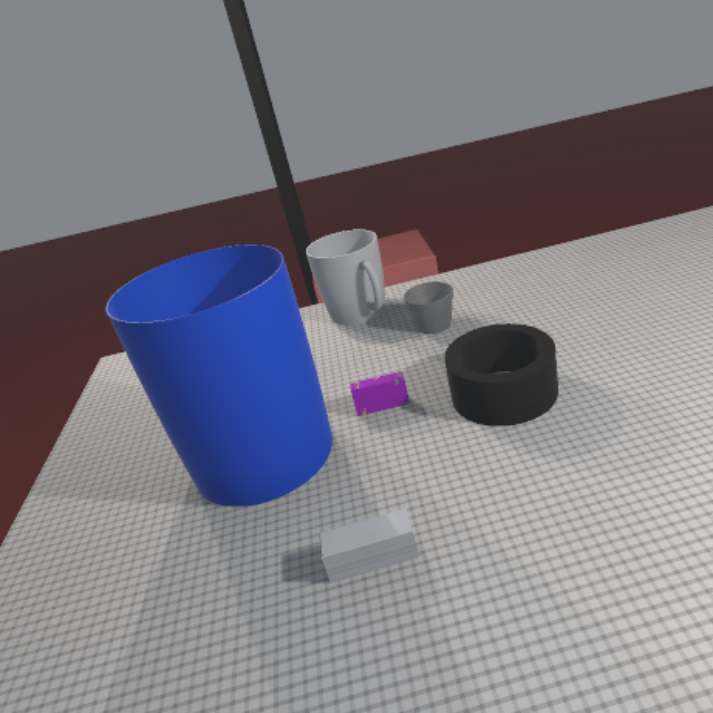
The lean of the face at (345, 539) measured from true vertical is 90 deg.
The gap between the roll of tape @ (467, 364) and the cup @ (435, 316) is 3.6 inches.
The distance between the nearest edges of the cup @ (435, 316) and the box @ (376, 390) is 4.6 inches.
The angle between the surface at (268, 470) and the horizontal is 87 deg.
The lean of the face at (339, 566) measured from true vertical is 0 deg.
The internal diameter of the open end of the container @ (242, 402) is 5.4 inches.
